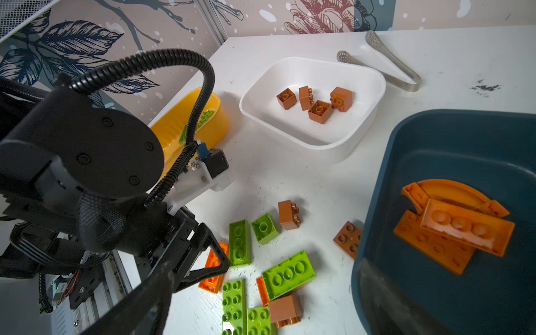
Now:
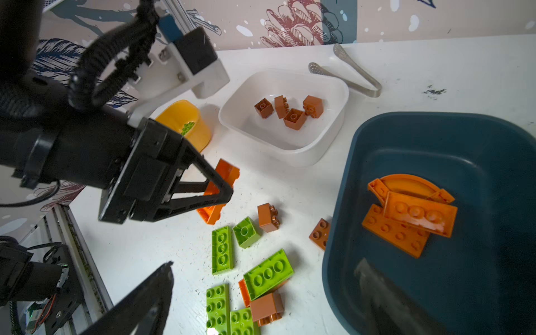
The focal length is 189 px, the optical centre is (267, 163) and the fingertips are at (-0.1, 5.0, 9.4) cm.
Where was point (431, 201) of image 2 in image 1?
[480, 213]
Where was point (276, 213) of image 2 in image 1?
[297, 211]
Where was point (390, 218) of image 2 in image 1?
[428, 227]
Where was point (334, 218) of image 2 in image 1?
[366, 224]
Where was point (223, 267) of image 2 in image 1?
[240, 262]
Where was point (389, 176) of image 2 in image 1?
[429, 181]
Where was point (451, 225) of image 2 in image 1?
[505, 243]
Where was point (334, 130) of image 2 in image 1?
[365, 126]
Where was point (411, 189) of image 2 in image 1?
[455, 198]
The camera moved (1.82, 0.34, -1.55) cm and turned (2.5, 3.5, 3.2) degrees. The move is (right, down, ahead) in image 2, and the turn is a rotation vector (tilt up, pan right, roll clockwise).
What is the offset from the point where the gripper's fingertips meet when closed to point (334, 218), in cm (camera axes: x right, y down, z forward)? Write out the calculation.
Same point in image 1: (366, 224)
Lens distortion: small
With the camera's turn undone = (366, 224) rotated by (-2.5, -3.5, -3.2) degrees = (356, 226)
Parallax in x = 356 − 334 = 22 px
Pixels from centre = 356 − 267 = 89 px
Depth = (focal length × move right − pixels from centre × move ahead) ÷ parallax = (189 × 1.82 − 89 × (-1.55)) ÷ 22 = (343.98 − (-137.95)) ÷ 22 = 481.93 ÷ 22 = 21.9 cm
Right of the camera ≈ 7.8 cm
Down from the camera ≈ 5.9 cm
From the fingertips = (right, down, depth) − fingertips = (7.8, 5.9, 21.9) − (-0.1, 5.0, 9.4) = (7.9, 0.9, 12.5) cm
Between the fingers? no
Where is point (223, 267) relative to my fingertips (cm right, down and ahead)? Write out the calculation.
Same point in image 1: (240, 262)
Lens distortion: small
With the camera's turn undone = (240, 262) rotated by (-2.5, -3.5, -3.2) degrees = (233, 276)
Parallax in x = 233 − 223 = 10 px
Pixels from centre = 233 − 267 = -34 px
Depth = (focal length × move right − pixels from centre × move ahead) ÷ parallax = (189 × 1.82 − (-34) × (-1.55)) ÷ 10 = (343.98 − 52.7) ÷ 10 = 291.28 ÷ 10 = 29.1 cm
Right of the camera ≈ -6.8 cm
Down from the camera ≈ 15.0 cm
From the fingertips = (right, down, depth) − fingertips = (-6.8, 15.0, 29.1) − (-0.1, 5.0, 9.4) = (-6.7, 10.0, 19.7) cm
Between the fingers? no
